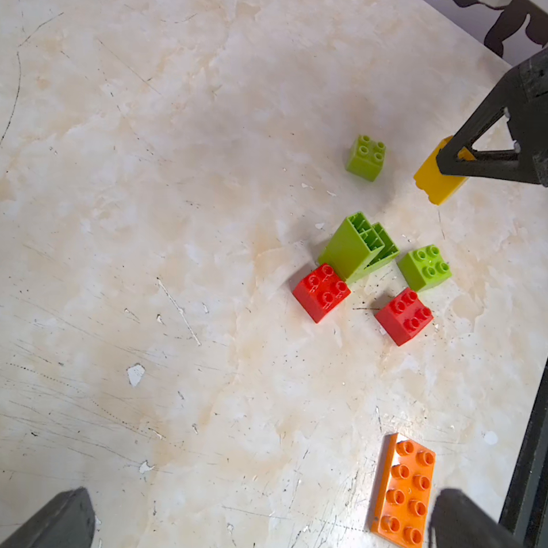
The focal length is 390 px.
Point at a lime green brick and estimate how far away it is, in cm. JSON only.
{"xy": [356, 243], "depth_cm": 28.9}
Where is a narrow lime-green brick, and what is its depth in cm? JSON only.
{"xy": [425, 269], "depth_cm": 33.3}
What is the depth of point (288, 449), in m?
0.261
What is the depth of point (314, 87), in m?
0.434
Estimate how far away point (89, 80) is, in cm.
35.5
